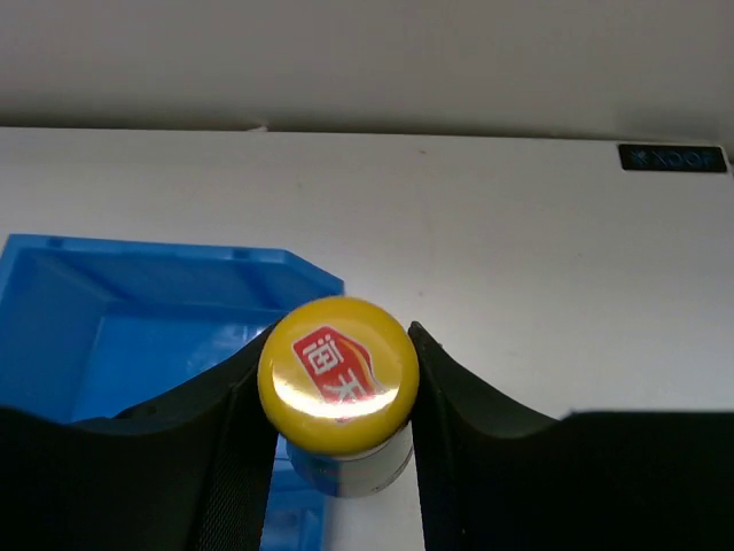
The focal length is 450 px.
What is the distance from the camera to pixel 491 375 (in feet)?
1.27

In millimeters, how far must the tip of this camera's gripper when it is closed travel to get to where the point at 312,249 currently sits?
291

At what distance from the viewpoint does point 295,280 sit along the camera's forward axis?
0.33m

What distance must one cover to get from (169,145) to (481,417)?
0.50 m

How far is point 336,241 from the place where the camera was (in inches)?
17.14

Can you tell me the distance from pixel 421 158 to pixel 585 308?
217mm

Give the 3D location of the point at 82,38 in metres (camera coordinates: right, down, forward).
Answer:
(-0.256, -0.219, 0.399)

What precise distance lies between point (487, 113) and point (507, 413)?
0.44m

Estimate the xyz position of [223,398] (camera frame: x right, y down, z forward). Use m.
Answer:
(-0.027, 0.022, 0.085)

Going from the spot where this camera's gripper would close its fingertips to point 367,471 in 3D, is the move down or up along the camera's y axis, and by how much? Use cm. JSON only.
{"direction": "down", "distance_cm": 3.1}

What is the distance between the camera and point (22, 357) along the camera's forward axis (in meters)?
0.32

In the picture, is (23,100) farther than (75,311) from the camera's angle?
Yes

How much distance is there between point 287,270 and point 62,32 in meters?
0.31

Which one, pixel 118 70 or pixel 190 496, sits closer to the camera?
pixel 190 496

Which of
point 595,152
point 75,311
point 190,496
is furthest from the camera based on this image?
point 595,152

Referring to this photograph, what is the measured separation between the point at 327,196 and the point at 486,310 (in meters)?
0.19

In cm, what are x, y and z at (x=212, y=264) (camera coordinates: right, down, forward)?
(-10.9, -1.2, 31.5)

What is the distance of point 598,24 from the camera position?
35.7 cm

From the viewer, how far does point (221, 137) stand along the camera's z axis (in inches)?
18.95

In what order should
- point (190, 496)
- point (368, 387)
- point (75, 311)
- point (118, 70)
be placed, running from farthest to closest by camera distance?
point (118, 70)
point (75, 311)
point (368, 387)
point (190, 496)

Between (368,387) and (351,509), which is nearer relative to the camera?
(368,387)

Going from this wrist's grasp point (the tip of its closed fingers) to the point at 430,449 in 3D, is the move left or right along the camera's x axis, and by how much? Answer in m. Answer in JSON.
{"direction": "right", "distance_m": 0.020}

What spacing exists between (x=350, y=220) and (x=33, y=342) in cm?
27.8

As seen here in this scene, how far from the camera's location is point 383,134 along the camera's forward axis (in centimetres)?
48.1

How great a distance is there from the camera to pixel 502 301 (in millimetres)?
411

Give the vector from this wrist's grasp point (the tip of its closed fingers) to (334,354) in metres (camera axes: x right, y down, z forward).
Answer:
(-0.001, -0.002, -0.056)

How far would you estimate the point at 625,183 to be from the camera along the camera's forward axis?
456 mm
